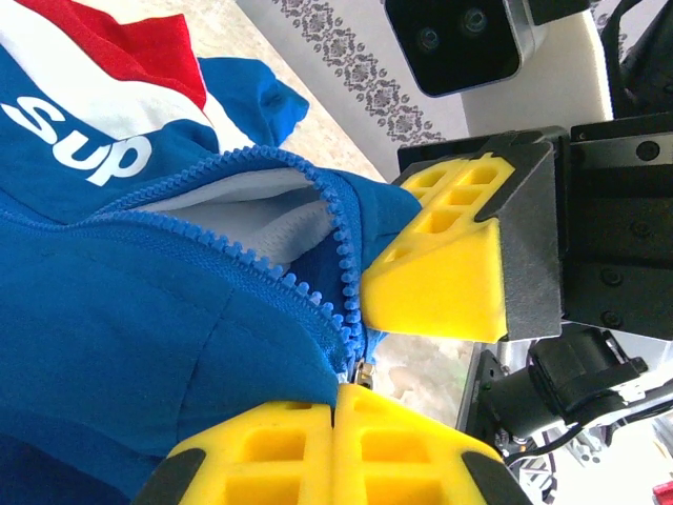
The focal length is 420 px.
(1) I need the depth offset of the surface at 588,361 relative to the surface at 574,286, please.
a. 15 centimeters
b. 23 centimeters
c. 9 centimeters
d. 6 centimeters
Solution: b
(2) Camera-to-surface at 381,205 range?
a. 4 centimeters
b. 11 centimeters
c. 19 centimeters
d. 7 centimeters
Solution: b
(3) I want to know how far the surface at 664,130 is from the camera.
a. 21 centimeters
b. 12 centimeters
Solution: b
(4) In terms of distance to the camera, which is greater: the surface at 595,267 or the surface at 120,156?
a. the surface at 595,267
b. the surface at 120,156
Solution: b
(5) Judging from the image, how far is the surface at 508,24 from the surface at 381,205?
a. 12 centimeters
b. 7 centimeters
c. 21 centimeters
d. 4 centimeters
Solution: b
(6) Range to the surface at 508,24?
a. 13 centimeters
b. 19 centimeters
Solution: a
